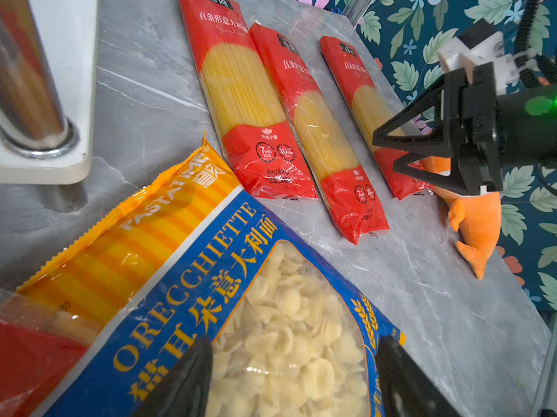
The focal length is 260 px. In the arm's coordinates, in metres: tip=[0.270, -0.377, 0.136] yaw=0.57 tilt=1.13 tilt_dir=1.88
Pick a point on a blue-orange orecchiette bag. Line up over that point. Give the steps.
Blue-orange orecchiette bag: at (198, 289)
Spot straight below the gripper: (209, 374)
Error right in the picture: about -0.027 m
Error up in the picture: about 0.036 m
Picture right, in the arm's axes = (cos(yaw), sin(yaw)) = (cos(0.57), sin(0.57)) = (0.842, 0.540)
Picture up, in the arm's axes = (-sin(yaw), cos(yaw)) = (-0.540, 0.842)
Move = error right * picture right + error up * picture up = -0.027 * (0.842, 0.540) + 0.036 * (-0.540, 0.842) = (-0.042, 0.016) m
Target = tip + move = (0.270, -0.377) + (-0.042, 0.016) = (0.228, -0.361) m
Length of the move = sqrt((-0.042)^2 + 0.016^2) = 0.045 m
Already lined up (within 0.02 m)? 0.045 >= 0.02, so no
